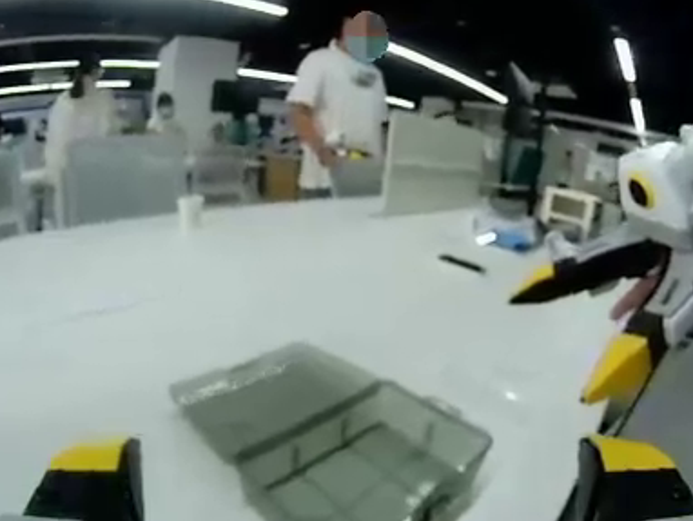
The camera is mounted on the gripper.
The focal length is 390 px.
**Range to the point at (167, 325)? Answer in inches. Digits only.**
19

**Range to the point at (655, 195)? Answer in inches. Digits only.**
8

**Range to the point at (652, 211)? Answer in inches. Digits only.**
8

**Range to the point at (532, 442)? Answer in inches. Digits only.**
13

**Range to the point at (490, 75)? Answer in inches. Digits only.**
197

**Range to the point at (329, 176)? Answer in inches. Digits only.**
66

